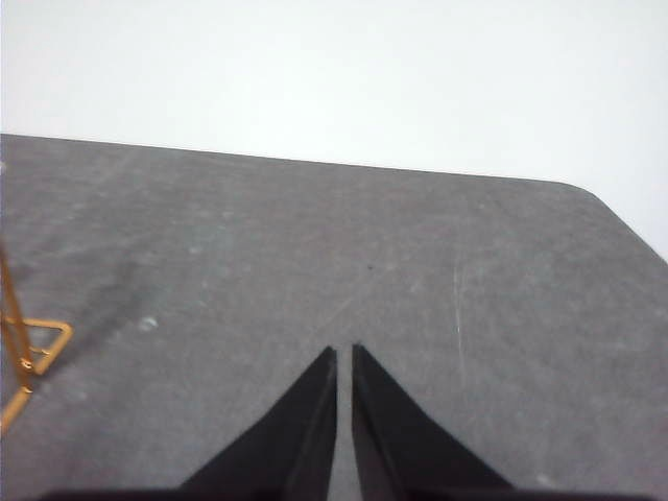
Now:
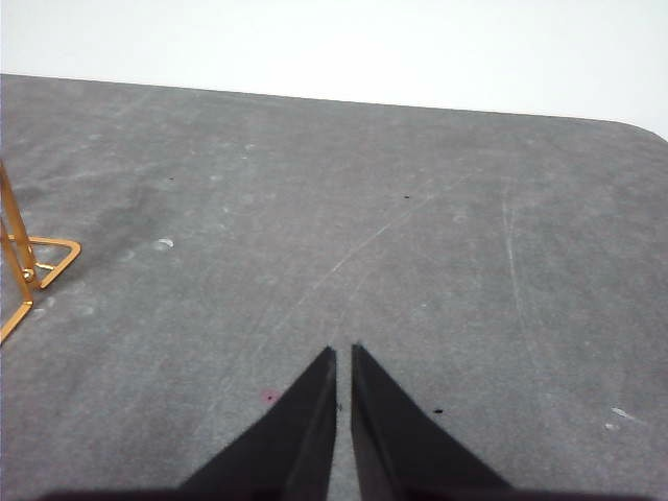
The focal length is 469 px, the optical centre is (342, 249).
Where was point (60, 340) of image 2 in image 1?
[57, 427]
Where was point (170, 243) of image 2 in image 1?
[154, 322]
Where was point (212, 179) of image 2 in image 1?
[192, 251]
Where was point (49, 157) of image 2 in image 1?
[37, 229]
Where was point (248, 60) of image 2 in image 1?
[225, 124]
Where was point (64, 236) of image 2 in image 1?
[55, 318]
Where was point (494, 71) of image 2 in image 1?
[450, 138]
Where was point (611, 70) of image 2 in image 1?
[554, 138]
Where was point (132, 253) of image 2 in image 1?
[119, 334]
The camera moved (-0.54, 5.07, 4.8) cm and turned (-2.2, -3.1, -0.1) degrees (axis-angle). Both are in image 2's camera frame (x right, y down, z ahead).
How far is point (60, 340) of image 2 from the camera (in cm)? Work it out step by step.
In image 1: (57, 427)
Lens distortion: small
Corrected for the turn = (57, 427) rotated by (2.2, 3.1, 0.1) degrees = (94, 401)
Shift in y = 401 - 340 = 61 px
Pixels from centre = 401 - 249 = 152 px
Depth = (focal length · move down - pixels from centre · move ahead) / shift = (469 · 5.07 - 152 · 4.8) / 61 = (2377.83 - 729.6) / 61 = 1648.23 / 61 = 27.0 cm
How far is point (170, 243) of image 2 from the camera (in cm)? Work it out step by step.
In image 1: (154, 322)
Lens distortion: small
Corrected for the turn = (154, 322) rotated by (2.2, 3.1, 0.1) degrees = (184, 302)
Shift in y = 302 - 243 = 59 px
Pixels from centre = 302 - 249 = 53 px
Depth = (focal length · move down - pixels from centre · move ahead) / shift = (469 · 5.07 - 53 · 4.8) / 59 = (2377.83 - 254.4) / 59 = 2123.43 / 59 = 36.0 cm
